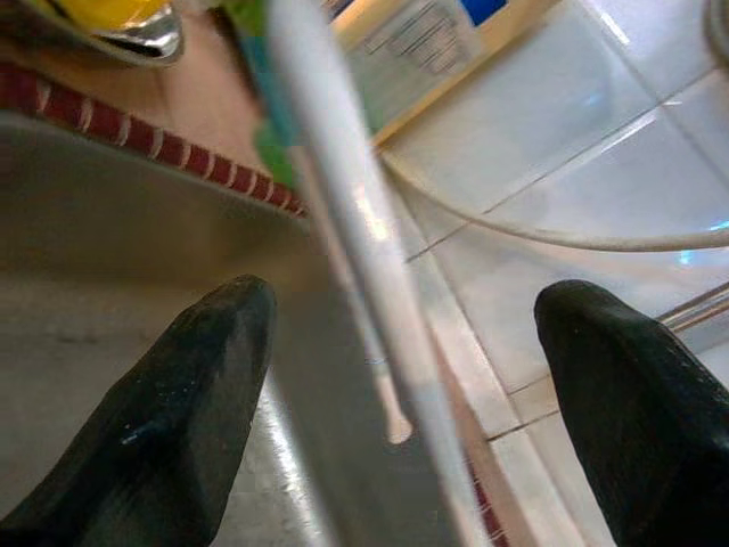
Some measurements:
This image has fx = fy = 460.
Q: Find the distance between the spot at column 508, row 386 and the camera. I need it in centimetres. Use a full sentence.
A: In camera coordinates, the spot at column 508, row 386 has a depth of 41.7 cm.
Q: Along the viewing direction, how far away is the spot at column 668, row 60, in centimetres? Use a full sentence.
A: From the lens, the spot at column 668, row 60 is about 39.7 cm away.
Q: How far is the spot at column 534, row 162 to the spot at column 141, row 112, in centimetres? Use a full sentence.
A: The distance from the spot at column 534, row 162 to the spot at column 141, row 112 is 33.8 cm.
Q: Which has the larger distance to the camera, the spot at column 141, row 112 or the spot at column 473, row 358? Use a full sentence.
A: Measured from the camera, the farther of the spot at column 141, row 112 and the spot at column 473, row 358 is the spot at column 473, row 358.
